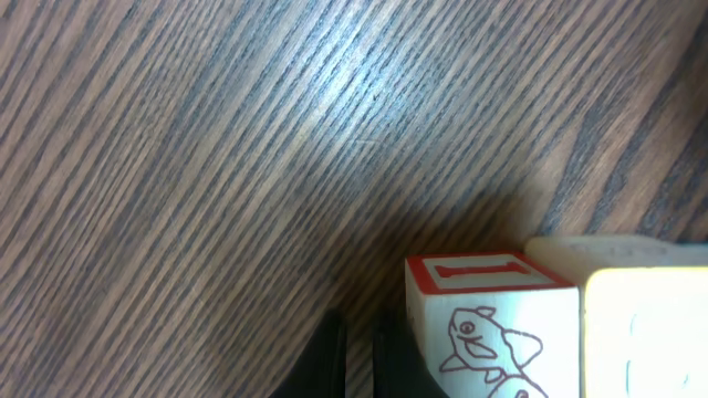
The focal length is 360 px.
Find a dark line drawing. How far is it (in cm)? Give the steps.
Location: (476, 330)
Edge pixels: (454, 352), (541, 352)
Apparent span = 541 − 454 = 87 px
Physical span ≈ 1.6 cm
Distance from the camera = focal length × physical span ÷ apparent span = 360 × 1.6 ÷ 87 = 6.6 cm
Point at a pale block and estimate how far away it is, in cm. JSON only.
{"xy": [492, 307], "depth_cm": 6.6}
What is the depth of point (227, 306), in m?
0.103
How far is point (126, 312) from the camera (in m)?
0.107
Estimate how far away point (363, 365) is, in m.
0.101
